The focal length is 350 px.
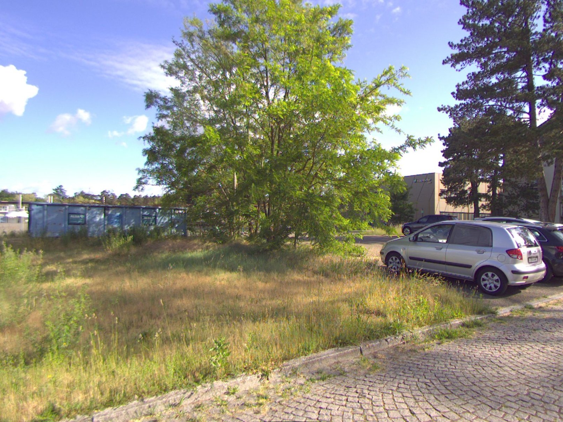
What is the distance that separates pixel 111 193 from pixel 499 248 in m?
16.7

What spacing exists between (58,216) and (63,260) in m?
6.17

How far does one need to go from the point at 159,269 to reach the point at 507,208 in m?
50.0

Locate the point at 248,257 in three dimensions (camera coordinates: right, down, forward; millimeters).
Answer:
(-948, 1303, 10057)

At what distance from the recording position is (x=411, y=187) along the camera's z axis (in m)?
66.6

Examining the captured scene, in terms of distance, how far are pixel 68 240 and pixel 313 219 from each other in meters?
10.3

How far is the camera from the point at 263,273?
863cm

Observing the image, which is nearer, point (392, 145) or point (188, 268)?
point (188, 268)

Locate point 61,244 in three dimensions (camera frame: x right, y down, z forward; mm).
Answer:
(-8436, 1224, 13631)

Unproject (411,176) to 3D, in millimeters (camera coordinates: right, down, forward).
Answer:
(25267, -6401, 66476)

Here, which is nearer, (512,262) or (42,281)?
(512,262)

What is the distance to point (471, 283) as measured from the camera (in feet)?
25.9

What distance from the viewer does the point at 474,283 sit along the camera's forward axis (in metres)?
7.97

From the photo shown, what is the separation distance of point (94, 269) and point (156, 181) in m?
4.88

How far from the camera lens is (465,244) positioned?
298 inches

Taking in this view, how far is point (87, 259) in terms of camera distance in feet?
33.7

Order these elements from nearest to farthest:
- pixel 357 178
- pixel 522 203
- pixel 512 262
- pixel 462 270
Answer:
pixel 512 262 < pixel 462 270 < pixel 357 178 < pixel 522 203

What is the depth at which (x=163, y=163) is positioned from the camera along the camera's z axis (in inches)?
591

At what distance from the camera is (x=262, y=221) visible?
34.0ft

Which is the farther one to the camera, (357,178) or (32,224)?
(32,224)

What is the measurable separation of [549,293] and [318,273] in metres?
5.15

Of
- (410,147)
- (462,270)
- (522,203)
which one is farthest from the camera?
(522,203)

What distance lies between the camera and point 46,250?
490 inches
